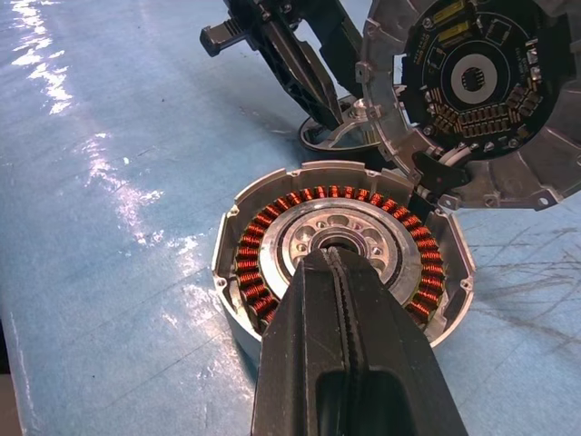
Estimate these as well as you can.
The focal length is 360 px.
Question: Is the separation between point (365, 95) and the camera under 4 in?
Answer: no

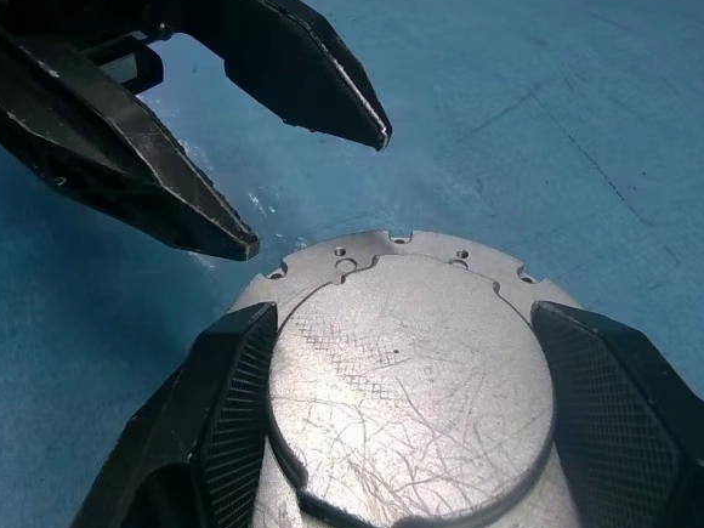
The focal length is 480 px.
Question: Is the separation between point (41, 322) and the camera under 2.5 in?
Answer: no

